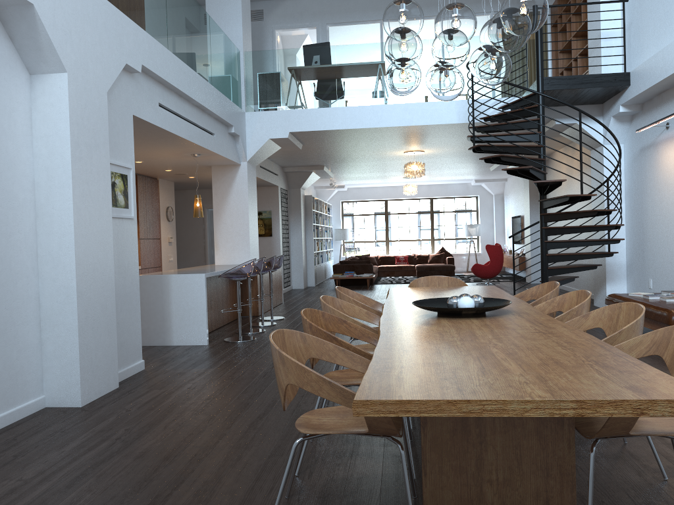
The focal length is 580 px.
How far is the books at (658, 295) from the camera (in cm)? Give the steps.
Edge pixels: (643, 296), (673, 295)
True span: about 34.2 cm
Apparent span = sqrt((673 - 643)^2 + (296 - 295)^2) = 30 px
Depth = focal length * true span / apparent span = 580 * 34.2 / 30 = 661.2 cm
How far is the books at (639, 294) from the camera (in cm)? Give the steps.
Edge pixels: (628, 294), (654, 294)
True span: about 30.0 cm
Apparent span = 654 - 628 = 26 px
Depth = focal length * true span / apparent span = 580 * 30.0 / 26 = 669.2 cm
